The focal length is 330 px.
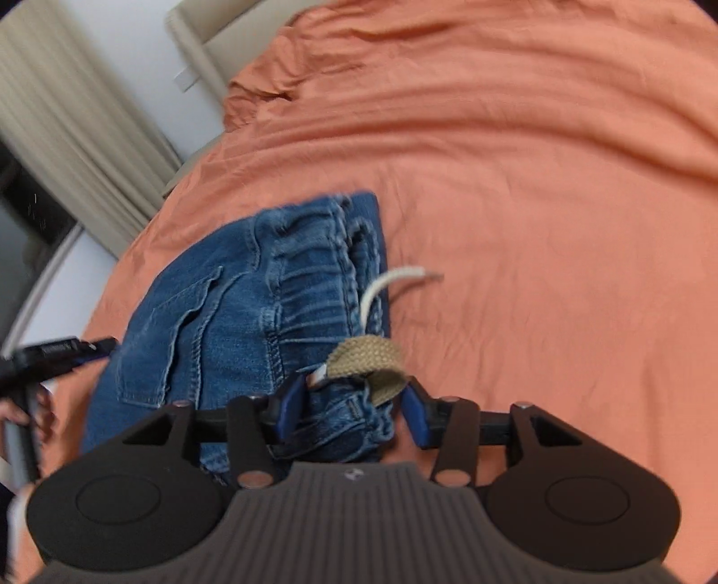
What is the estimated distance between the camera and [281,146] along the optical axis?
42.6cm

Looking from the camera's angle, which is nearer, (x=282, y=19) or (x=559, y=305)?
(x=559, y=305)

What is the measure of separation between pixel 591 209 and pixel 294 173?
0.314 m

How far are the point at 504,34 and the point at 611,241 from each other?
1.528 ft

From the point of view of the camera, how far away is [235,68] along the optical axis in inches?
37.88

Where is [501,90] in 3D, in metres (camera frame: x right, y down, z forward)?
(0.164, -0.230, 0.291)

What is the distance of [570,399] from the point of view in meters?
0.133

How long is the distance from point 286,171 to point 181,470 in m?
0.383

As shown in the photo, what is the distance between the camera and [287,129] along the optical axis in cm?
48.3

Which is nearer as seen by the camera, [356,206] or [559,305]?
[559,305]

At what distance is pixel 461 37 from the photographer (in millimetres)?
447

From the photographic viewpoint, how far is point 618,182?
17.8cm

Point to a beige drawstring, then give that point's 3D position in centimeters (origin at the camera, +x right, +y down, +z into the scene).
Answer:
(373, 355), at (0.8, 2.2, 13.0)

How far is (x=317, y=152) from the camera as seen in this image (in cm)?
36.0

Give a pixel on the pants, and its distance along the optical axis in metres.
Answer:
(251, 324), 0.202 metres

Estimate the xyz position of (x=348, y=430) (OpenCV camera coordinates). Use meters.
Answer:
(-0.002, 0.054, 0.132)

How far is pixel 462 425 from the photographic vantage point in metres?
0.079

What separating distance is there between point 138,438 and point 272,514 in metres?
0.044

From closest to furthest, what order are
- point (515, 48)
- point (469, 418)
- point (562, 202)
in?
point (469, 418), point (562, 202), point (515, 48)
